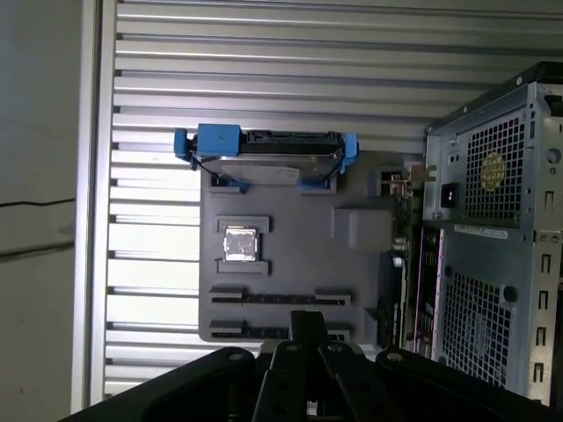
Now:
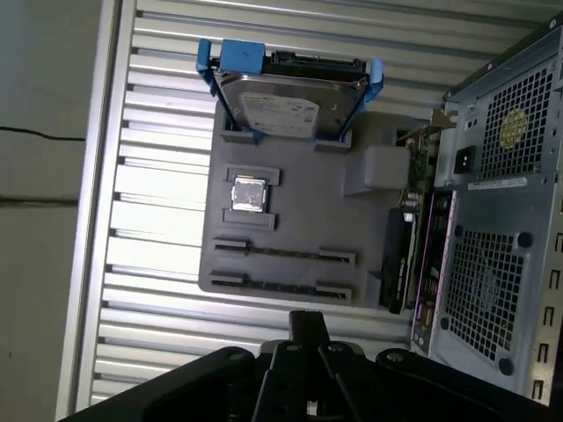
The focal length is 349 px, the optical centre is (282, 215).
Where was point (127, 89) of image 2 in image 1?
[112, 148]
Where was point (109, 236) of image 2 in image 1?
[107, 294]
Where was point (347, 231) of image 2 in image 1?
[341, 271]
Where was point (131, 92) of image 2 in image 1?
[116, 151]
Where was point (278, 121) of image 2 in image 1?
[262, 177]
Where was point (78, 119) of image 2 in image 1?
[70, 151]
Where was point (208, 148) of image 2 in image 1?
[198, 201]
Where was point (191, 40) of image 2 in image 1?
[172, 93]
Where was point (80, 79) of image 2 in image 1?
[69, 111]
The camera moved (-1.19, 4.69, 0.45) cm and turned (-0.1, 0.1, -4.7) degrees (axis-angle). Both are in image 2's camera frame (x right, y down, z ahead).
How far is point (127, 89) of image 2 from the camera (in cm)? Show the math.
Same point in image 1: (112, 148)
Lens distortion: small
Without the rotation = (112, 148) rotated by (0.1, -0.1, 4.7) degrees = (117, 134)
Parallax in y = 134 - 89 = 45 px
Pixels from centre = 134 - 215 = -81 px
Depth = (focal length × move down - pixels from centre × move ahead) / parallax = (349 × 4.69 - (-81) × 0.45) / 45 = (1636.81 - (-36.45)) / 45 = 1673.26 / 45 = 37.2 cm
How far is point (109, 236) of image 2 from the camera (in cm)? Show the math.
Same point in image 1: (107, 294)
Lens distortion: small
Without the rotation = (107, 294) rotated by (0.1, -0.1, 4.7) degrees = (100, 279)
Parallax in y = 279 - 236 = 43 px
Pixels from centre = 279 - 215 = 64 px
Depth = (focal length × move down - pixels from centre × move ahead) / parallax = (349 × 4.69 - 64 × 0.45) / 43 = (1636.81 - 28.8) / 43 = 1608.01 / 43 = 37.4 cm
